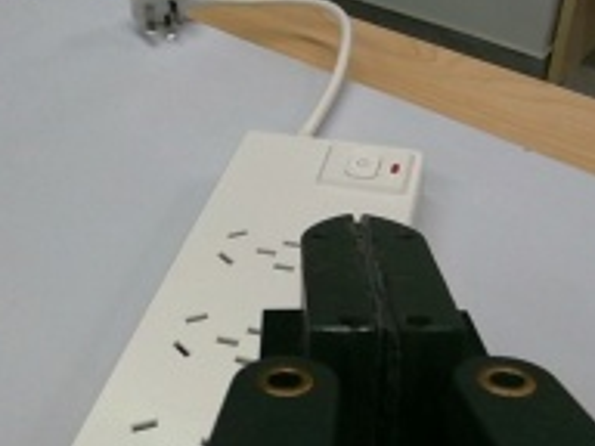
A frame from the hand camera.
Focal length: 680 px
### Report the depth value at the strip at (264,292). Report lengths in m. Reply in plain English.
Maybe 0.246 m.

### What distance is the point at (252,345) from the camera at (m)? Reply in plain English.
0.228 m.

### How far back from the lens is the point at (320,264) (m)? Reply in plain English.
It's about 0.091 m away.

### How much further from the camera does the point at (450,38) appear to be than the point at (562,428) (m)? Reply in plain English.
The point at (450,38) is farther by 1.460 m.

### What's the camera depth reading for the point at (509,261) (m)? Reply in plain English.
Roughly 0.283 m from the viewpoint.

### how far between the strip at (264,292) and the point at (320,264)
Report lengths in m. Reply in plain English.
~0.157 m

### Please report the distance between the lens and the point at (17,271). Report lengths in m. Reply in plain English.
Roughly 0.296 m.

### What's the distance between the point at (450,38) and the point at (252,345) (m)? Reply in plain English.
About 1.420 m apart.

